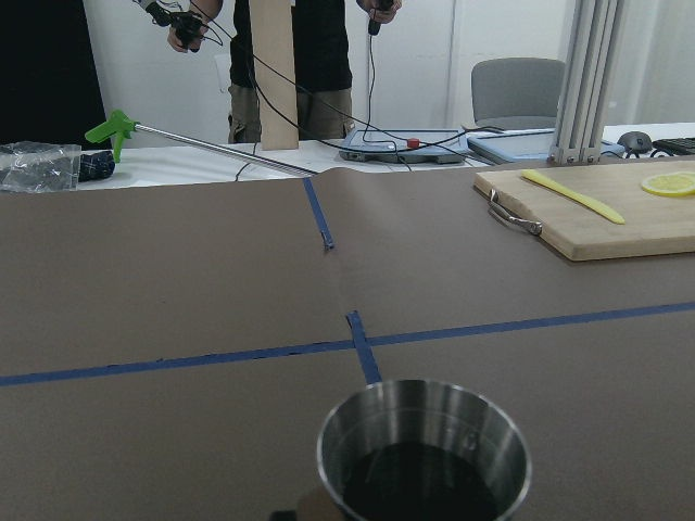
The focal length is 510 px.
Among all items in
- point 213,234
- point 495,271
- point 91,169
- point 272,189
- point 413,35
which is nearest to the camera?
point 495,271

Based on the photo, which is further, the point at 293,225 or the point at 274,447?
the point at 293,225

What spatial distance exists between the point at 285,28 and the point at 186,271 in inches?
35.36

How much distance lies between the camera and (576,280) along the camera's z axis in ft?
1.41

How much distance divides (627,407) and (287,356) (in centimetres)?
20.9

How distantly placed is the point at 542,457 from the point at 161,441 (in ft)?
0.66

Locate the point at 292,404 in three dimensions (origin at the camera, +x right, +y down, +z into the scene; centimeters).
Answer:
(-3.2, 8.3, 29.7)

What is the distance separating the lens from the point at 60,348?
1.144 ft

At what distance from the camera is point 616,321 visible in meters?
0.37

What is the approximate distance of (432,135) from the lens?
49.95 inches

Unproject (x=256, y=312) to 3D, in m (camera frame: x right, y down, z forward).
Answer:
(-0.070, 0.037, 0.388)

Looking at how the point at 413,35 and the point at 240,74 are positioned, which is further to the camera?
the point at 413,35

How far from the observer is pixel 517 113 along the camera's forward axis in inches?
85.35

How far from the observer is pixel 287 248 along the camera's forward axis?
495 millimetres

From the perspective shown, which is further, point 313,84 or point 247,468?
point 313,84

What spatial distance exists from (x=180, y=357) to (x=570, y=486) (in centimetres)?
24.3

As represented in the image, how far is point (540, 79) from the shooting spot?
7.022 ft

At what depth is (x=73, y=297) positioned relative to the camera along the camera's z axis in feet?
1.35

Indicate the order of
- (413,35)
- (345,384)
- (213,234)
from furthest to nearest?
(413,35), (213,234), (345,384)

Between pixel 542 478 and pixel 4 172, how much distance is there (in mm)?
969

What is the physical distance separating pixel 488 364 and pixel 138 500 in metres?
0.22

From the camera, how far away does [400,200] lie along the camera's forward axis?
61.4 cm

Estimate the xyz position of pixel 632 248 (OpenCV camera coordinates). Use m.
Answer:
(0.259, -0.014, 0.460)
